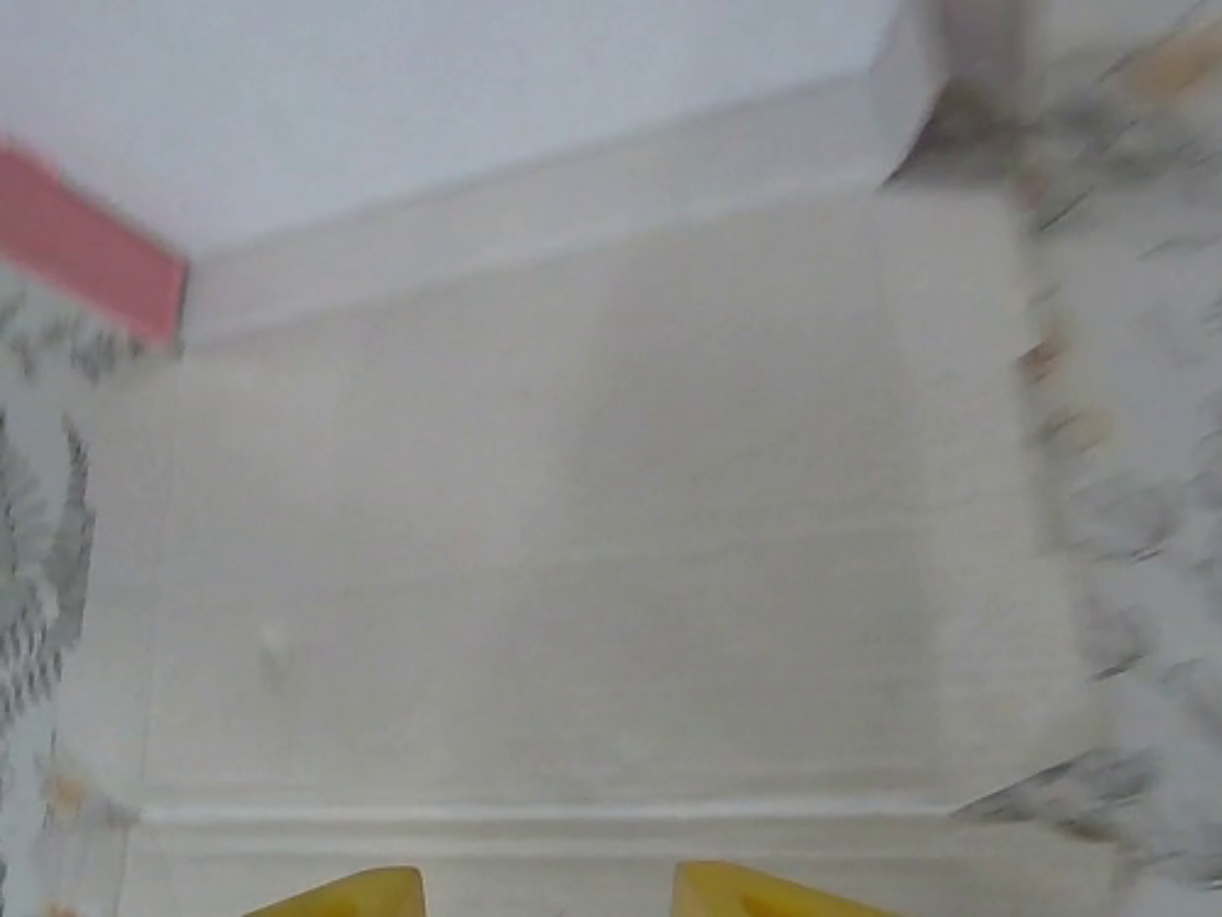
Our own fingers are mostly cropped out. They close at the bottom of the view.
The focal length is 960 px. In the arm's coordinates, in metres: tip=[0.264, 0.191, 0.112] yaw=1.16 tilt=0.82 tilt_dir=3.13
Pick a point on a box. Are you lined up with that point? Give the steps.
Box: at (580, 546)
Where the gripper would land if lowered straight down: (750, 873)
Error right in the image ≈ -0.032 m
Error up in the image ≈ 0.069 m
Image right, in the arm's axes = (cos(yaw), sin(yaw)) = (cos(1.16), sin(1.16)) = (0.399, 0.917)
Image up, in the arm's axes = (-sin(yaw), cos(yaw)) = (-0.917, 0.399)
Move = error right × image right + error up × image up = -0.032 × (0.399, 0.917) + 0.069 × (-0.917, 0.399) = (-0.076, -0.002) m
Goal = tip + move = (0.264, 0.191) + (-0.076, -0.002) = (0.188, 0.189) m
Length of the move = √((-0.076)² + (-0.002)²) = 0.076 m
Lined up (within 0.02 m)? 0.076 ≥ 0.02, so no
